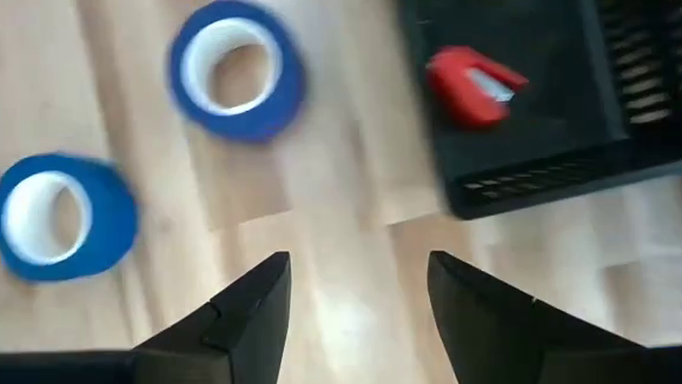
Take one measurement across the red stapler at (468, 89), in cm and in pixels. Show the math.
True size ≈ 2.8 cm
Edges: (454, 115), (487, 57)
Size in the image = √((487 − 454)² + (115 − 57)²) = 67 px
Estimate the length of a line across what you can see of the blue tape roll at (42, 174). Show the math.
True size ≈ 5.9 cm
Edges: (63, 154), (63, 279)
Size in the image = 279 − 154 = 125 px
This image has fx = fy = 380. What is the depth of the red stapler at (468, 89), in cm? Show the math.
Distance = focal length × true size / size in the image = 380 × 2.8 / 67 = 15.9 cm
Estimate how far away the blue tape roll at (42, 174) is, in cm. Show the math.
Distance = focal length × true size / size in the image = 380 × 5.9 / 125 = 17.9 cm
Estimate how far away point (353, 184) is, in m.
0.188
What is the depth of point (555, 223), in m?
0.180
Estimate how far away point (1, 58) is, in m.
0.206
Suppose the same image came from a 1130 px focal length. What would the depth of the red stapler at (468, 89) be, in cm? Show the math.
Distance = focal length × true size / size in the image = 1130 × 2.8 / 67 = 47.2 cm
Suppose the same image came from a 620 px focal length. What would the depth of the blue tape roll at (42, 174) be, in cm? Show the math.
Distance = focal length × true size / size in the image = 620 × 5.9 / 125 = 29.3 cm
